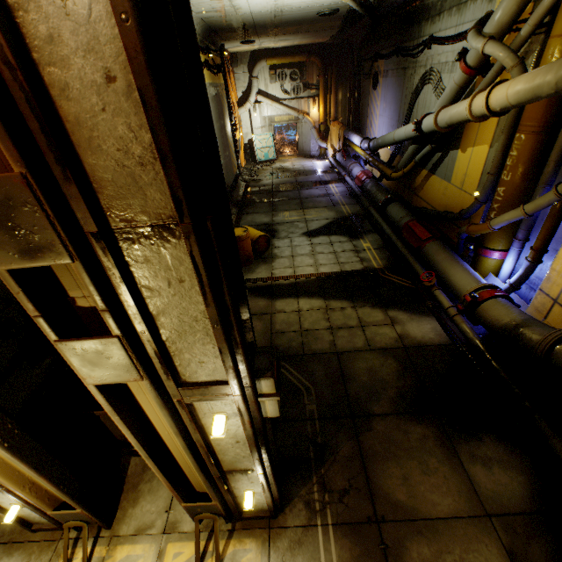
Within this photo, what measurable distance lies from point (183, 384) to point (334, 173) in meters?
18.5

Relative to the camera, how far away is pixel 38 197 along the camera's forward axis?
133cm

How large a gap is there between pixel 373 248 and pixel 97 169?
31.7ft

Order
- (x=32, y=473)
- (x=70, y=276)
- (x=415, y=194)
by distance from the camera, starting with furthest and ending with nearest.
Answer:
1. (x=415, y=194)
2. (x=32, y=473)
3. (x=70, y=276)

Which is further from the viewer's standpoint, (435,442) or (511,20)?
(511,20)

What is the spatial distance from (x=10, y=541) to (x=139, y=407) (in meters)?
3.91

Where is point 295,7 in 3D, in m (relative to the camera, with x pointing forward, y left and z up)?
(9.59, -0.49, 9.33)

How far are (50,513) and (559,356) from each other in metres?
7.64

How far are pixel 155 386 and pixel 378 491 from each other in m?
3.87

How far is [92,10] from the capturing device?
1.03m

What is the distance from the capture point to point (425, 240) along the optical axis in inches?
343

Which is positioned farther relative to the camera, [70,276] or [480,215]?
[480,215]

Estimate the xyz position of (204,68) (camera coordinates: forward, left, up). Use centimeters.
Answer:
(1115, 305, 845)

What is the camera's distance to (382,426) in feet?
16.2

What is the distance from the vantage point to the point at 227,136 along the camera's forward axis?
50.4 ft

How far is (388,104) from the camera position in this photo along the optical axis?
13.5m

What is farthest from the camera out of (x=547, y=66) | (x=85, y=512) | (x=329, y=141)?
(x=329, y=141)

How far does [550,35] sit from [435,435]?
298 inches

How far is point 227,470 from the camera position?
3.21 metres

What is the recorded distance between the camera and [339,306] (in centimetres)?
763

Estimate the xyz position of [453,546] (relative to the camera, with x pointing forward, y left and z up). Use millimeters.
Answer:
(3615, -2220, -3418)

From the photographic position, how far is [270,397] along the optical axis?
2479mm

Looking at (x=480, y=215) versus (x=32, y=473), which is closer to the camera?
(x=32, y=473)
